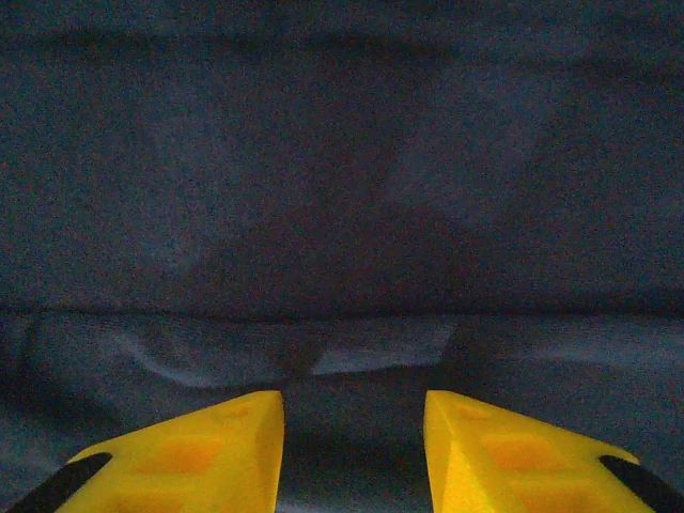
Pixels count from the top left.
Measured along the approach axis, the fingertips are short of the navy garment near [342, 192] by 1.7 centimetres.
